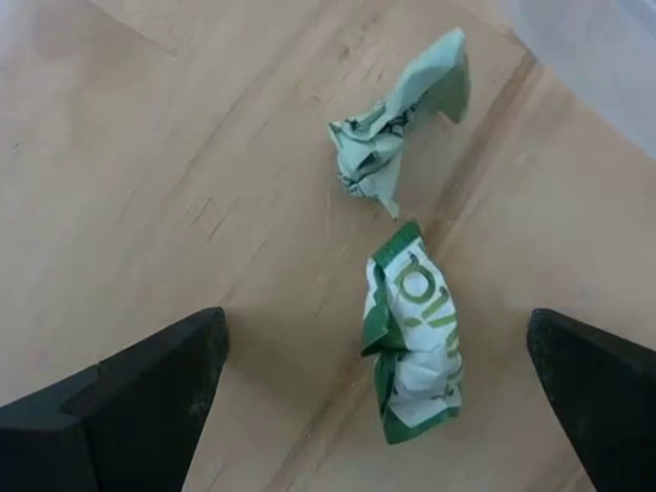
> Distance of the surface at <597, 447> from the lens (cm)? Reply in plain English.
Roughly 8.1 cm from the viewpoint.
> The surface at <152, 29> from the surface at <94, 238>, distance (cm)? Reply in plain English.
It comes to 5.8 cm.
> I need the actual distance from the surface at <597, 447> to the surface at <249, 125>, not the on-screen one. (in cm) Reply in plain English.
About 10.8 cm, straight-line.
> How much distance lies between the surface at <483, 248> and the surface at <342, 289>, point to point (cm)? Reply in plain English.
Straight line: 4.0 cm.
